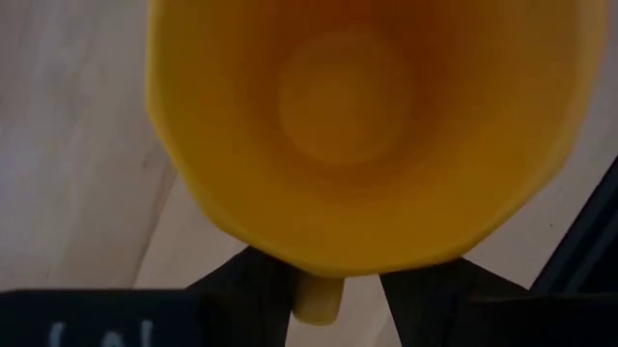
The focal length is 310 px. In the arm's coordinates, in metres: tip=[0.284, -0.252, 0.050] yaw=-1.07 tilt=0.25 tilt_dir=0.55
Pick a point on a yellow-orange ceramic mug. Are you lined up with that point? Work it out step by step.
Yellow-orange ceramic mug: at (368, 120)
Where the gripper would land: (332, 201)
Gap right in the picture ≈ 0.012 m
Gap up in the picture ≈ 0.039 m
Picture right, in the arm's axes = (cos(yaw), sin(yaw)) = (cos(-1.07), sin(-1.07)) = (0.480, -0.877)
Picture up, in the arm's axes = (-sin(yaw), cos(yaw)) = (0.877, 0.480)
Move = gap right × picture right + gap up × picture up = 0.012 × (0.480, -0.877) + 0.039 × (0.877, 0.480) = (0.040, 0.008) m
Target = tip + move = (0.284, -0.252) + (0.040, 0.008) = (0.324, -0.244) m
Length of the move = √(0.040² + 0.008²) = 0.041 m
Lined up (within 0.02 m)? 0.041 ≥ 0.02, so no
